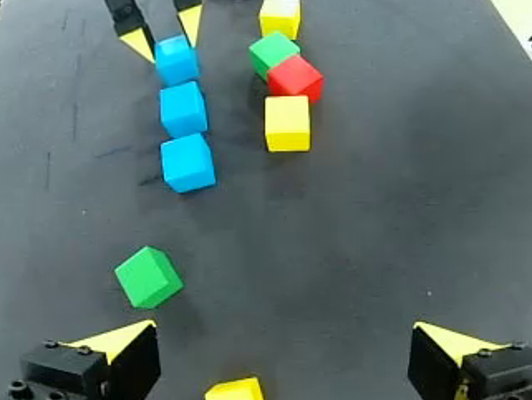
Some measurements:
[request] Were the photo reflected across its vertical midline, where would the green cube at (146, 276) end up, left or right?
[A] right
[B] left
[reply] [A]
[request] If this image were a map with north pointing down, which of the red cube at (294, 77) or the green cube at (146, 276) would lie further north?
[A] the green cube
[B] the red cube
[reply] [A]
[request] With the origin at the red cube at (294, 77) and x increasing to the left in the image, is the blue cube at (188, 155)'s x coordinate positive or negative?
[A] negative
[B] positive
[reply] [B]
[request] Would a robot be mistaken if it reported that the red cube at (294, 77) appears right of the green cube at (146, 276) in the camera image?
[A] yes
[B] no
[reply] [B]
